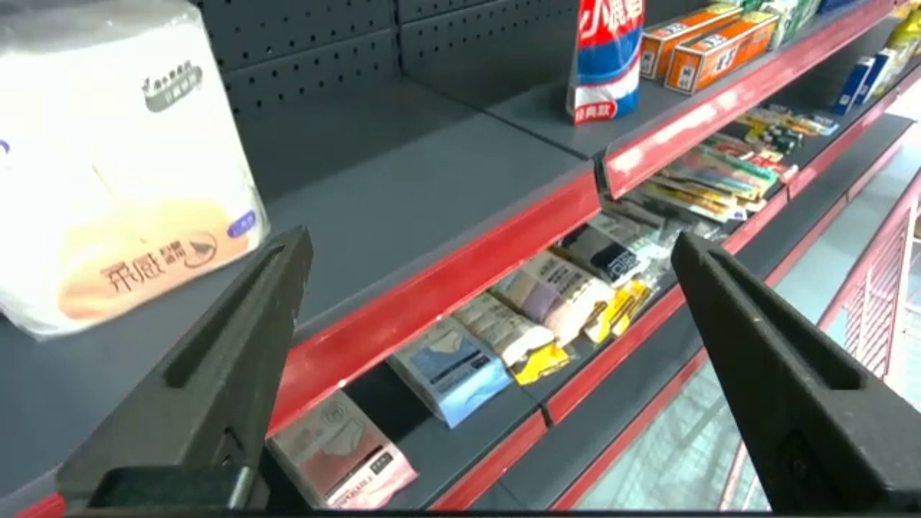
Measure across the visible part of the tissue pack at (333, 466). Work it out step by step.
Actual size ≈ 12.5 cm
Edges: (300, 491), (381, 432)
Apparent size = sqrt((381 - 300)^2 + (491 - 432)^2) = 100 px
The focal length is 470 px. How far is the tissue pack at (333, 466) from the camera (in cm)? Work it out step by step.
Depth = focal length * actual size / apparent size = 470 * 12.5 / 100 = 58.8 cm
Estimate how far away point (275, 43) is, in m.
0.50
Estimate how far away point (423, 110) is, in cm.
52.2
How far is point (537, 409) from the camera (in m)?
0.72
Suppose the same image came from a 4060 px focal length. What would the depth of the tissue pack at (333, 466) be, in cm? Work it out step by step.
Depth = focal length * actual size / apparent size = 4060 * 12.5 / 100 = 507.5 cm
